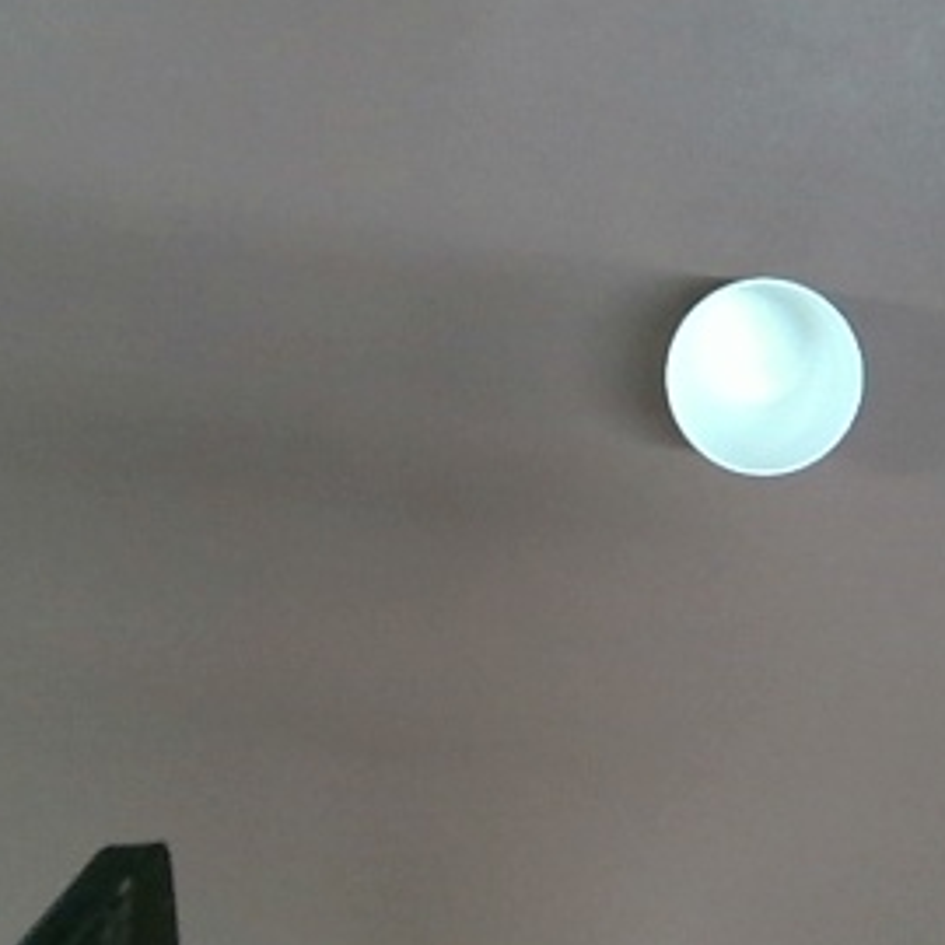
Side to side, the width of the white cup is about 7.9 centimetres.
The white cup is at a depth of 58.9 centimetres.
